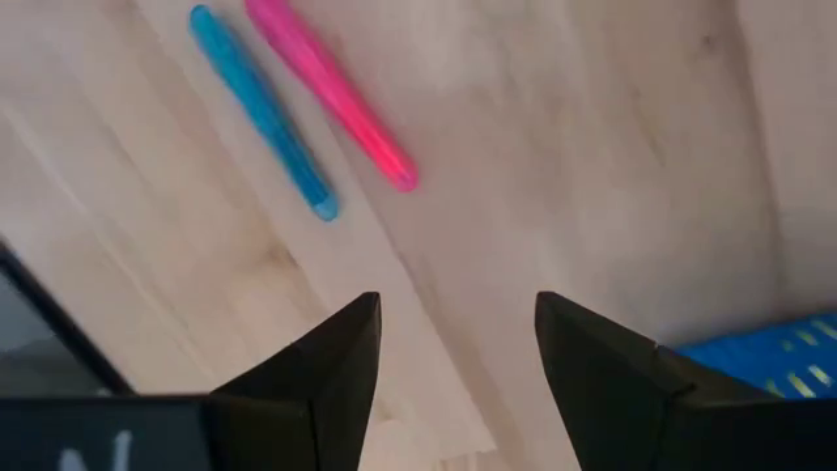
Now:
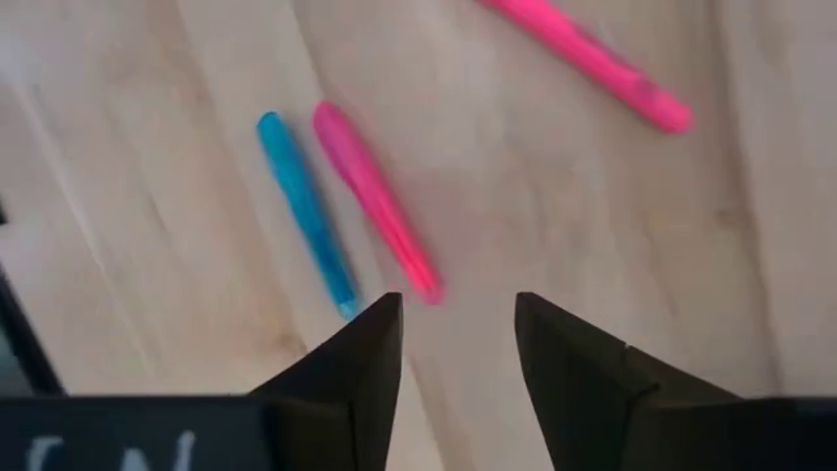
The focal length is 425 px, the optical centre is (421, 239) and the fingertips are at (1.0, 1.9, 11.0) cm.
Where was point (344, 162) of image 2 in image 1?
[288, 49]
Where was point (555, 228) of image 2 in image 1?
[528, 90]
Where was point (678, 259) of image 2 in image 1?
[662, 102]
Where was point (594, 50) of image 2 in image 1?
out of view
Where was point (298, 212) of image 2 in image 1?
[253, 112]
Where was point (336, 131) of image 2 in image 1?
[273, 17]
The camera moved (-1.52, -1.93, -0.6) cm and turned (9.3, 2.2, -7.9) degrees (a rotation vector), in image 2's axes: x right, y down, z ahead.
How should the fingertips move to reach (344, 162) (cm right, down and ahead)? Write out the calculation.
Same point in image 1: (288, 49)
Lens distortion: small
Corrected for the turn = (288, 49) rotated by (-9.3, -2.2, 7.9) degrees = (300, 109)
Shift in y = 109 − 162 = -53 px
Pixels from centre = 109 − 239 = -130 px
Depth = (focal length × move down − pixels from centre × move ahead) ÷ shift = (425 × (-1.93) − (-130) × (-0.6)) ÷ (-53) = (-820.25 − 78) ÷ (-53) = -898.25 ÷ (-53) = 16.9 cm
Right of the camera = (x − centre x) × depth ÷ focal length = (344 − 421) × 16.9 ÷ 425 = -3.1 cm
Down from the camera = (y − centre y) × depth ÷ focal length = (162 − 239) × 16.9 ÷ 425 = -3.1 cm
Offset = (right, down, depth) − fingertips = (-3.1, -3.1, 16.9) − (1.0, 1.9, 11.0) = (-4.1, -5.0, 5.9) cm
Between the fingers? no
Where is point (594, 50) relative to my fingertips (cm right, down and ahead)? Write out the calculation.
Same point in image 1: out of view, so can't triangulate
Depth by eye ≈ 13.6 cm
Right of the camera = (x − centre x) × depth ÷ focal length = (594 − 421) × 13.6 ÷ 425 = 5.5 cm
Down from the camera = (y − centre y) × depth ÷ focal length = (50 − 239) × 13.6 ÷ 425 = -6.0 cm
Offset = (right, down, depth) − fingertips = (5.5, -6.0, 13.6) − (1.0, 1.9, 11.0) = (4.5, -7.9, 2.6) cm
Between the fingers? no
